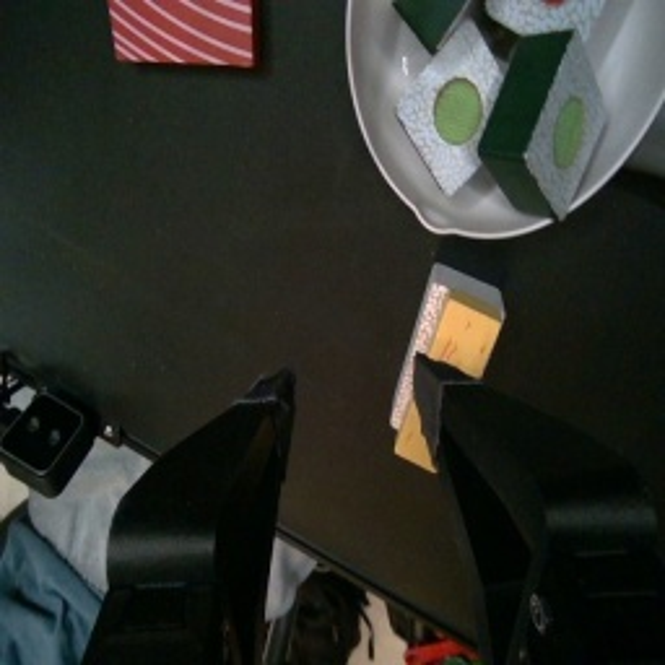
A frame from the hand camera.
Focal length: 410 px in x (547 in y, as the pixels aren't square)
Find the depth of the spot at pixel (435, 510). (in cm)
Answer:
27.5 centimetres
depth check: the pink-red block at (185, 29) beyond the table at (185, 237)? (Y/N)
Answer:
N
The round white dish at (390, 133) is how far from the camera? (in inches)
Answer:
7.1 inches
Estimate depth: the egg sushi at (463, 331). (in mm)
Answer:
187 millimetres
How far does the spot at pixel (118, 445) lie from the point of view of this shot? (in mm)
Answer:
349 millimetres
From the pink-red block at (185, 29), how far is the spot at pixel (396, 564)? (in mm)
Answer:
289 millimetres
